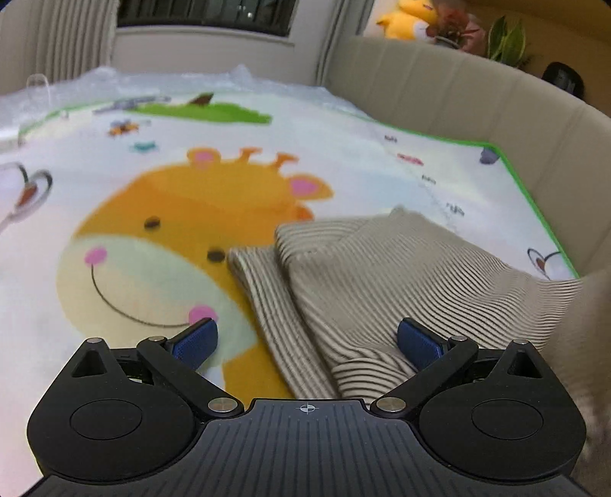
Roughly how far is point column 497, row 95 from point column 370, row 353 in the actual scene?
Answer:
0.694 m
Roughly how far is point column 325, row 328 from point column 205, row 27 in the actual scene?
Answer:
2.124 m
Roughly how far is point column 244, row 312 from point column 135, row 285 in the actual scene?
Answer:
0.071 m
